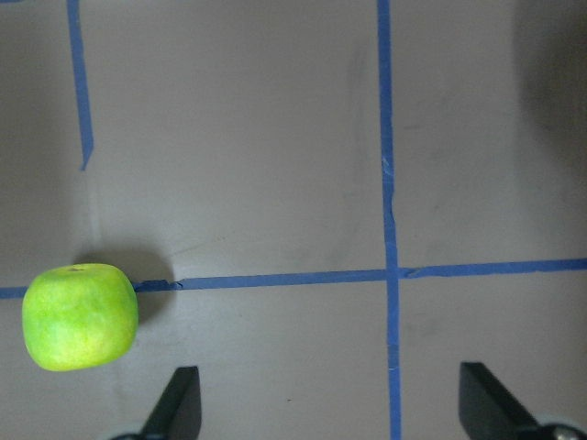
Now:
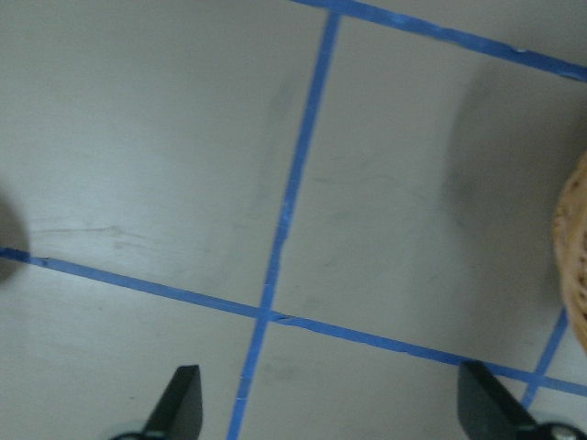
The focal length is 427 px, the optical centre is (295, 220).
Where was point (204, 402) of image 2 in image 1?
[360, 382]
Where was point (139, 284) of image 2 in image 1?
[271, 279]
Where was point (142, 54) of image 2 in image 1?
[227, 69]
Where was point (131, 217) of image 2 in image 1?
[249, 217]
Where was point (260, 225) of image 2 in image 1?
[366, 189]
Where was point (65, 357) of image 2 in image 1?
[217, 375]
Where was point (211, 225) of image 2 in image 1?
[322, 201]
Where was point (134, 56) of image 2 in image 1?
[220, 72]
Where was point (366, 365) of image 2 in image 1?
[503, 295]
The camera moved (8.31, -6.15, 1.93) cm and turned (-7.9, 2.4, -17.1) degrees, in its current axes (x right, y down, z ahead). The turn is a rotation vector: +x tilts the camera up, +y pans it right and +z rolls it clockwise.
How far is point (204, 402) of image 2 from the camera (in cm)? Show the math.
Match in image 1: (360, 382)
Lens distortion: small
Corrected for the turn = (360, 382) rotated by (7.9, -2.4, 17.1) degrees = (300, 327)
Disparity in x = 300 − 204 = 96 px
Pixels from centre = 300 − 295 = 5 px
Depth = (focal length × move right − pixels from centre × move ahead) ÷ disparity = (427 × 8.31 − 5 × 1.93) ÷ 96 = (3548.37 − 9.65) ÷ 96 = 3538.72 ÷ 96 = 36.9 cm
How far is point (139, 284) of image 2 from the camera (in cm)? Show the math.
Match in image 1: (271, 279)
Lens distortion: small
Corrected for the turn = (271, 279) rotated by (7.9, -2.4, 17.1) degrees = (246, 208)
Disparity in x = 246 − 139 = 107 px
Pixels from centre = 246 − 295 = -49 px
Depth = (focal length × move right − pixels from centre × move ahead) ÷ disparity = (427 × 8.31 − (-49) × 1.93) ÷ 107 = (3548.37 − (-94.57)) ÷ 107 = 3642.94 ÷ 107 = 34.0 cm
